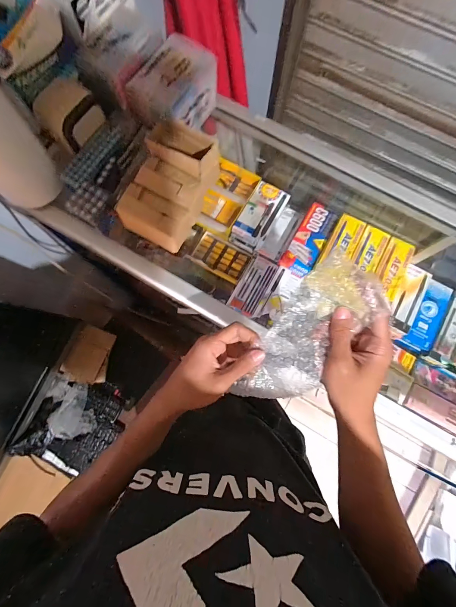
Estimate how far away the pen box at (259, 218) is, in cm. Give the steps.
Edges: (276, 187), (242, 243)
Physical size ≈ 15.8 cm
Size in the image = √((276 - 242)² + (243 - 187)²) = 66 px
Focal length ≈ 280 px
Distance from the camera = focal length · physical size / size in the image = 280 · 15.8 / 66 = 67.0 cm
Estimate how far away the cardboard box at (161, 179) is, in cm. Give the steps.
Edges: (196, 129), (142, 238)
Physical size ≈ 19.2 cm
Size in the image = √((196 - 142)² + (238 - 129)²) = 122 px
Distance from the camera = focal length · physical size / size in the image = 280 · 19.2 / 122 = 44.1 cm
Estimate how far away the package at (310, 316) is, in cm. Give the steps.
Edges: (359, 267), (240, 396)
Physical size ≈ 20.7 cm
Size in the image = √((359 - 240)² + (396 - 267)²) = 176 px
Distance from the camera = focal length · physical size / size in the image = 280 · 20.7 / 176 = 32.9 cm
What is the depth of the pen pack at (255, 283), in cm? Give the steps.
Edges: (271, 261), (242, 314)
Physical size ≈ 14.2 cm
Size in the image = √((271 - 242)² + (314 - 261)²) = 60 px
Distance from the camera = focal length · physical size / size in the image = 280 · 14.2 / 60 = 66.3 cm
